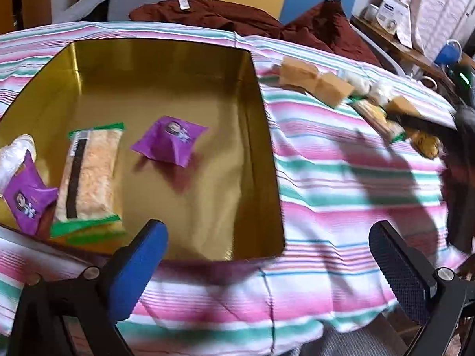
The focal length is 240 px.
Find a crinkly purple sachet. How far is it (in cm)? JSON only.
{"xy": [170, 139], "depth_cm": 19.4}
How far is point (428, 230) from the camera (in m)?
0.26
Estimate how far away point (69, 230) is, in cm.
12.5
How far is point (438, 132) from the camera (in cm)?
21.1
